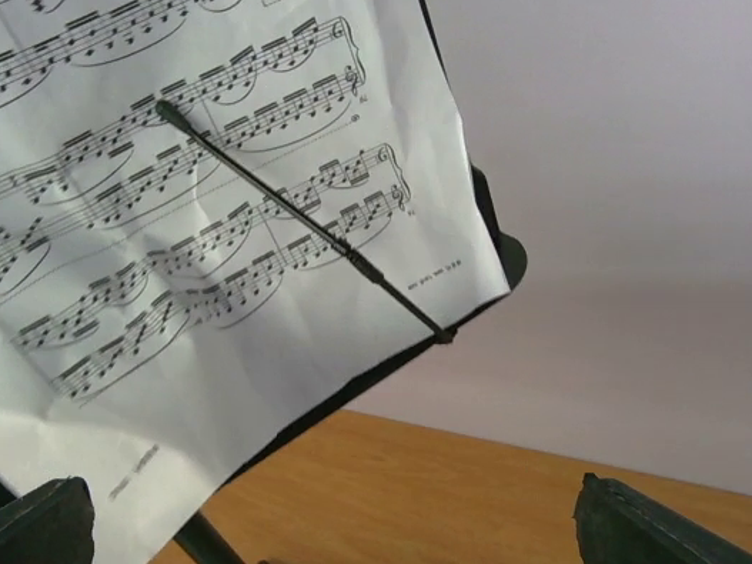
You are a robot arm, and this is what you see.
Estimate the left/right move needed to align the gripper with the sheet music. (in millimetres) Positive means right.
-71
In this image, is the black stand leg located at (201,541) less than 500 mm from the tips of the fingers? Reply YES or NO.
YES.
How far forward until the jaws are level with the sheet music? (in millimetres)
83
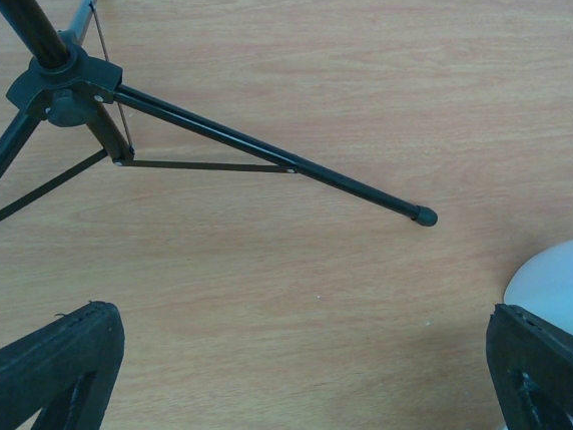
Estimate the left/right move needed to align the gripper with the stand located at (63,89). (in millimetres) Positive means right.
-149
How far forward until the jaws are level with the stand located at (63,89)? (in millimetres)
166
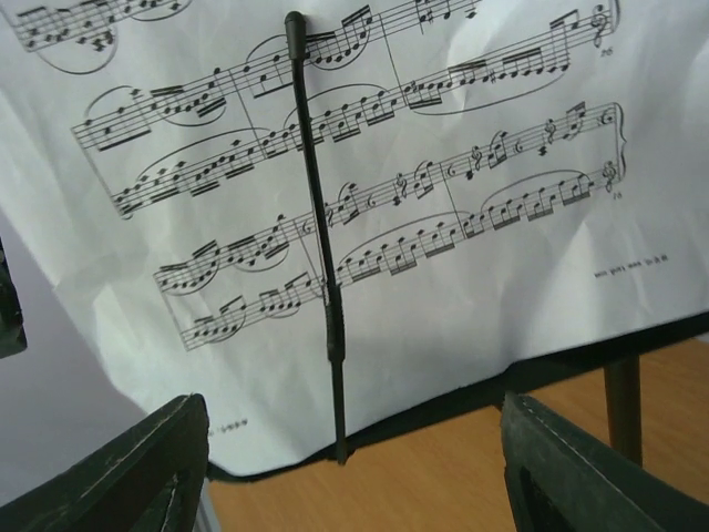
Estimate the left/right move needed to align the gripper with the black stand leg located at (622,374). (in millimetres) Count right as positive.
+162
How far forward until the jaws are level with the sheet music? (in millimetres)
71
